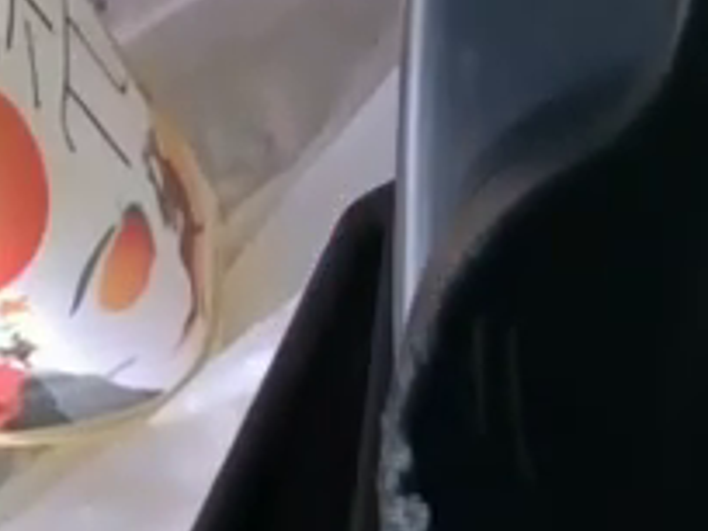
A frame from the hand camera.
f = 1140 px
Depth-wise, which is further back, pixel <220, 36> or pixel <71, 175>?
pixel <220, 36>
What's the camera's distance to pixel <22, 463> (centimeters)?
20.0 centimeters
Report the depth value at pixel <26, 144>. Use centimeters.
15.0 centimeters
